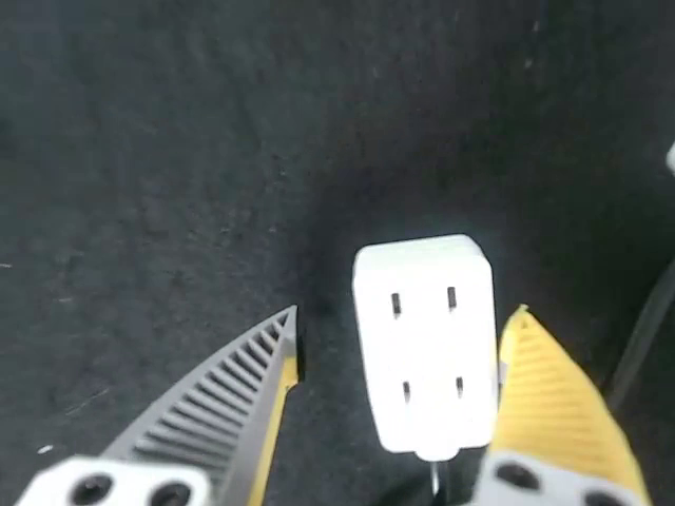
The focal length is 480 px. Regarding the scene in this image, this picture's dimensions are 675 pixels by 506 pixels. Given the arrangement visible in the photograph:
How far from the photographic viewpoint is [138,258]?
0.423 ft

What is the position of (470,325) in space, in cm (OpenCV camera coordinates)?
(3.1, 1.7, 10.2)

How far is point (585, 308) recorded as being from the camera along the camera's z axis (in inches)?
4.77

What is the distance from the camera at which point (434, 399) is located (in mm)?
109

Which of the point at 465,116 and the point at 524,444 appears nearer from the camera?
the point at 524,444

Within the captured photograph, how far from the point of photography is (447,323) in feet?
0.339

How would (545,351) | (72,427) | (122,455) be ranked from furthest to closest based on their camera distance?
(72,427) > (545,351) > (122,455)

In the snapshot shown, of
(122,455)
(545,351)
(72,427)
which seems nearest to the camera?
(122,455)

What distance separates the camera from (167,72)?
0.115 m

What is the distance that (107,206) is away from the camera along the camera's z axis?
0.126 m

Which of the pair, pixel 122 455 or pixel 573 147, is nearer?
pixel 122 455

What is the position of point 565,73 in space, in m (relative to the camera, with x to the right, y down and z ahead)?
(0.053, -0.039, 0.107)

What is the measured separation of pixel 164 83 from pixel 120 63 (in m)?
0.011

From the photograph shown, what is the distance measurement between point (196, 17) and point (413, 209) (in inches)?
2.68

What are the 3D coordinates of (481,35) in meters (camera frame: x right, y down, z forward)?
(0.034, -0.047, 0.107)

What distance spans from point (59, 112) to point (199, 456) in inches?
3.59

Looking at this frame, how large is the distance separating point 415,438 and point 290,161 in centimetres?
7.2

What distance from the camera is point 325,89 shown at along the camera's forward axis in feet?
0.371

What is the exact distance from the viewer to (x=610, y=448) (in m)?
0.077

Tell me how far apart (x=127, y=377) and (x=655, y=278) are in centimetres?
14.3

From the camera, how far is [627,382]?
12.6 cm

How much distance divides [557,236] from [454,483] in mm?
77

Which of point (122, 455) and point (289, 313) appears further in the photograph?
point (289, 313)
